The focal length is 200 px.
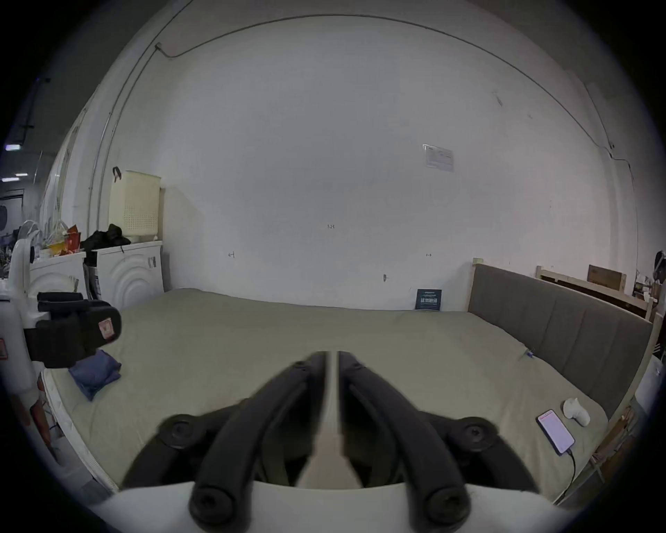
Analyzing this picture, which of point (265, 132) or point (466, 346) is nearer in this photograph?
point (466, 346)

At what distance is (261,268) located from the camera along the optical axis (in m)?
1.165

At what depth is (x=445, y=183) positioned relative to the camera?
104.4 cm

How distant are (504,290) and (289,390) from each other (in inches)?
43.05

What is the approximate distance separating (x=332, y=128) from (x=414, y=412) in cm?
132.9

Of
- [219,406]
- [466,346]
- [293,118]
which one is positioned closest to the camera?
[219,406]

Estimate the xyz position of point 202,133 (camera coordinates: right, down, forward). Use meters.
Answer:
(-0.985, -1.004, 1.044)

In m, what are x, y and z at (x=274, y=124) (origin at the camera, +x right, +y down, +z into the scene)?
(-0.380, -0.930, 1.029)

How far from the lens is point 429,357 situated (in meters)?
0.600

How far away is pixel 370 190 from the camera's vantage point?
107.7 centimetres

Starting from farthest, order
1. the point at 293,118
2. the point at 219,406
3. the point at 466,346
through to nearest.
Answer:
the point at 293,118
the point at 466,346
the point at 219,406

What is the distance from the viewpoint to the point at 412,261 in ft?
3.691

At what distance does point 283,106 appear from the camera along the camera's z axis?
100.4 cm

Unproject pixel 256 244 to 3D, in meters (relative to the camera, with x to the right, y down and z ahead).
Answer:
(-0.474, -0.136, 1.148)

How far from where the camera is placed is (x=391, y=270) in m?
1.137

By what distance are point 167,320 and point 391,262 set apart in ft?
4.048

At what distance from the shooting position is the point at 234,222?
1.134 metres

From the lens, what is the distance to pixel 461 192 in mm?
1045

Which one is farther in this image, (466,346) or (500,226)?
(500,226)

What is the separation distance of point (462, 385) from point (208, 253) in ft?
4.922

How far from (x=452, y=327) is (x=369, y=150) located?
108.7 cm

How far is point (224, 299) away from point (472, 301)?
1.509 meters
